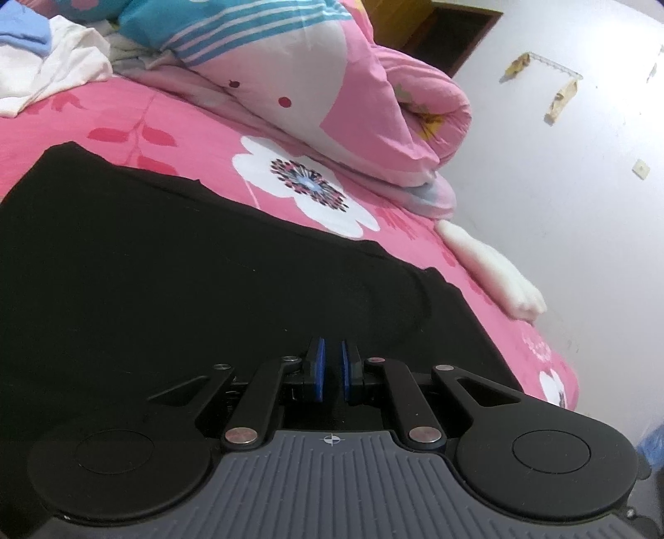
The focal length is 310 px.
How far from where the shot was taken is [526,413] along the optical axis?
0.195 ft

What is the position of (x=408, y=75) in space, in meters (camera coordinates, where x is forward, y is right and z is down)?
(0.517, 0.151, -0.395)

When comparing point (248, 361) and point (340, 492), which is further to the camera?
point (248, 361)

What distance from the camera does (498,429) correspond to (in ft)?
0.184

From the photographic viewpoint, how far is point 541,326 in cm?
123.4

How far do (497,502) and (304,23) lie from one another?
0.506m

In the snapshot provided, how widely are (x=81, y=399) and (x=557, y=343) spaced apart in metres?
1.593

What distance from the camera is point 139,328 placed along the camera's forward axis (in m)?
0.119

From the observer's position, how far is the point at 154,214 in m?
0.179

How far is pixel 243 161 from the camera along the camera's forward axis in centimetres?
36.3

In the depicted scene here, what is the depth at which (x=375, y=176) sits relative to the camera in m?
0.570

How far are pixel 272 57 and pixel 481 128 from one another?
1.664m

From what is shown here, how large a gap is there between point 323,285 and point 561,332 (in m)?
1.432

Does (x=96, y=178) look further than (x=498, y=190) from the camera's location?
No

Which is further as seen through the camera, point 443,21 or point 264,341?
point 443,21

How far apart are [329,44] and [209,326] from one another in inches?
16.23

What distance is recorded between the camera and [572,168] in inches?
45.42

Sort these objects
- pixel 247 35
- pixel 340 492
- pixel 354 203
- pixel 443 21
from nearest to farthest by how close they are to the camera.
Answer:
1. pixel 340 492
2. pixel 247 35
3. pixel 354 203
4. pixel 443 21

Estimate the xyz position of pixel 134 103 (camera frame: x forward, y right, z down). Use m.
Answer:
(0.306, -0.264, -0.226)

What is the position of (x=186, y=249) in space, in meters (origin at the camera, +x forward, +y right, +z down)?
(0.177, -0.090, -0.015)

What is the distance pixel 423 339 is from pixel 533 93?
186.9 cm

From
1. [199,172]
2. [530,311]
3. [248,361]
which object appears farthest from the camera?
[530,311]

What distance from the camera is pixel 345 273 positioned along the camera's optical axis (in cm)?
27.1
